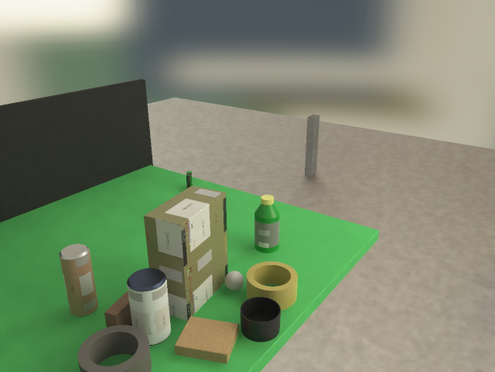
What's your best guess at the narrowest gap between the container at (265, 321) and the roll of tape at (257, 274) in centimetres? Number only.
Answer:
1.5
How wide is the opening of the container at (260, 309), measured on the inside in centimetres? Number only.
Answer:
7.0
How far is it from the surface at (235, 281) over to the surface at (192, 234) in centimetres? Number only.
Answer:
17.0
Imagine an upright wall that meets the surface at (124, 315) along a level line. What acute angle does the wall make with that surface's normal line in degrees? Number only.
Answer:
90
